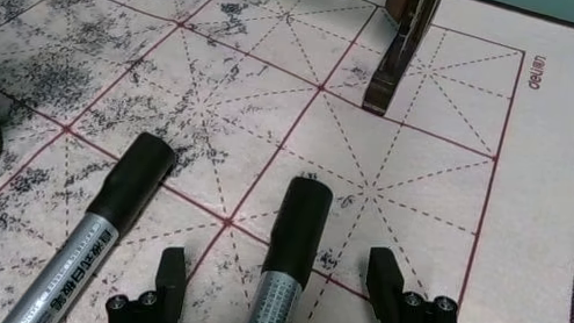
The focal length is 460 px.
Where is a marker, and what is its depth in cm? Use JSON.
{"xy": [115, 209], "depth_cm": 19.5}
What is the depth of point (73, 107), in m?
0.25
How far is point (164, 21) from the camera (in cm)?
30.4
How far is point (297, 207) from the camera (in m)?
0.20
